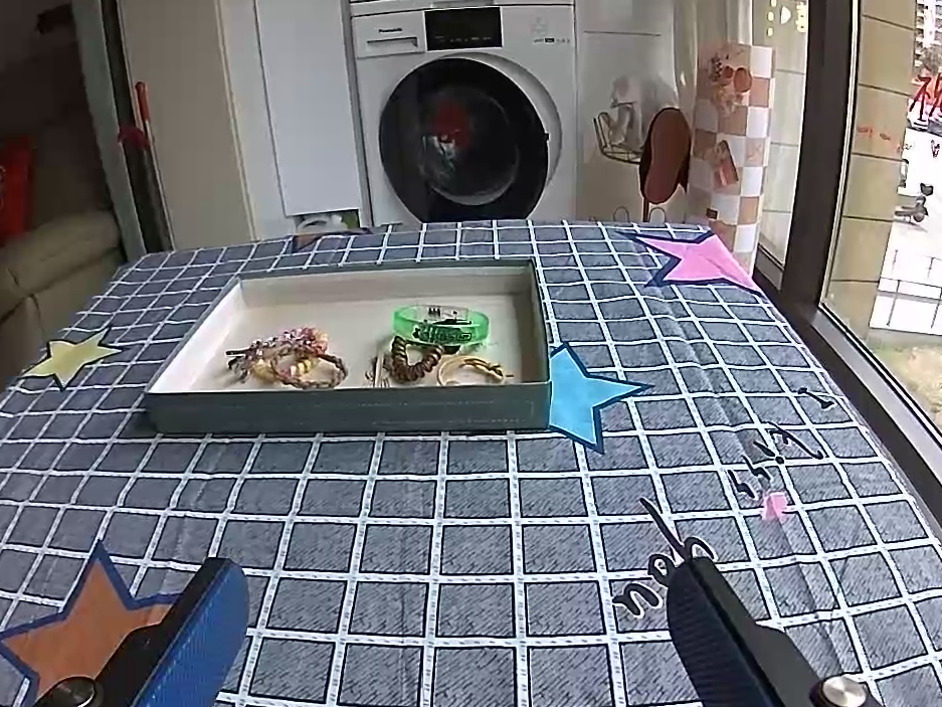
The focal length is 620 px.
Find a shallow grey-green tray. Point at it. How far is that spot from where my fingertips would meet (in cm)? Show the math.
Where the fingertips would meet: pixel (459, 573), depth ≈ 12.9 cm
Shallow grey-green tray: pixel (195, 394), depth ≈ 40.2 cm
Ahead = object depth - fingertip depth = 40.2 - 12.9 = 27.3 cm
Right of the fingertips ≈ -18.0 cm
Down from the fingertips ≈ -4.2 cm
Straight-line distance = √(ahead² + right² + down²) = √(27.3² + (-18.0)² + (-4.2)²) = 33.0 cm
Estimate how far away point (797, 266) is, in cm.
130.4
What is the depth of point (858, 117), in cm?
104.7
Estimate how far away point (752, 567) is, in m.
0.29
